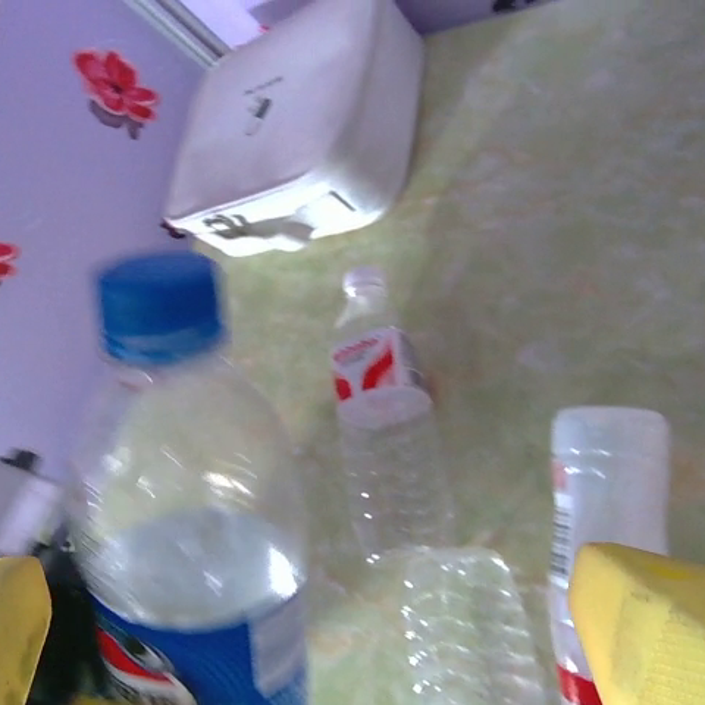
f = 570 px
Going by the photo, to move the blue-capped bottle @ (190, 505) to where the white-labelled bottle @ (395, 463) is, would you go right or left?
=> right
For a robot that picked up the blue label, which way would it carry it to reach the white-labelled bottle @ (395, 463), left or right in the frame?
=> right
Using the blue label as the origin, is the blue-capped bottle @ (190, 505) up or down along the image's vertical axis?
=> up
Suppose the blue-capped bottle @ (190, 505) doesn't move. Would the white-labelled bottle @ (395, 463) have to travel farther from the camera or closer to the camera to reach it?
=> closer
